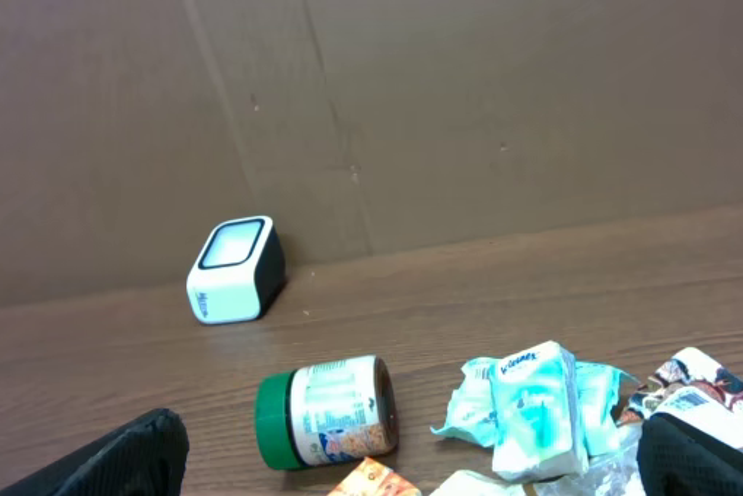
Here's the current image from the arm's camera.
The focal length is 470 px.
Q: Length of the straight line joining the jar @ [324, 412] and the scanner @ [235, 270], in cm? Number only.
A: 29.8
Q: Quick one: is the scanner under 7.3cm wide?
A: No.
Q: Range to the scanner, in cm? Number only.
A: 54.3
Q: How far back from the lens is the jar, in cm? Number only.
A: 30.0
